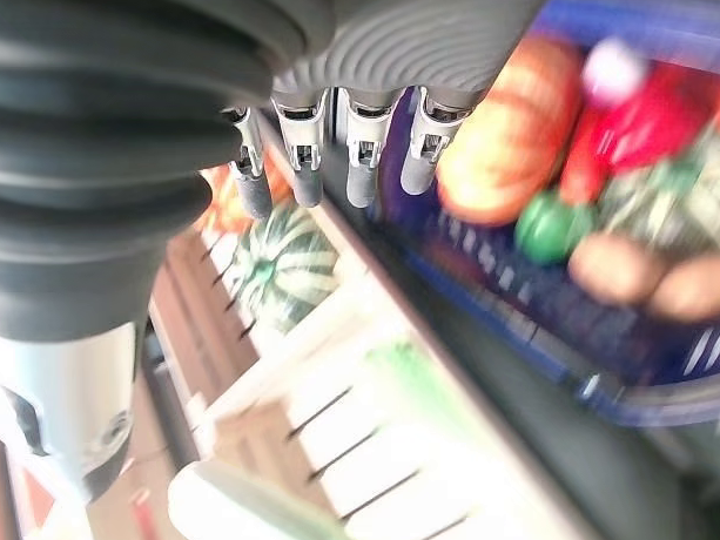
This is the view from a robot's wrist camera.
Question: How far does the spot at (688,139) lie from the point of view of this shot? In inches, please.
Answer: About 16.1 inches from the camera.

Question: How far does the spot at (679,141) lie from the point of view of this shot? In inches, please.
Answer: About 16.1 inches from the camera.

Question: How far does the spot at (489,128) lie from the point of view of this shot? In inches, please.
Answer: About 18.1 inches from the camera.

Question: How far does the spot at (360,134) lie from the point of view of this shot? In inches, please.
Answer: About 6.3 inches from the camera.

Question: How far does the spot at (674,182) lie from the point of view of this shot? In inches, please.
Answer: About 17.6 inches from the camera.

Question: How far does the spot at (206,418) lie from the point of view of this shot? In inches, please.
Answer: About 23.8 inches from the camera.

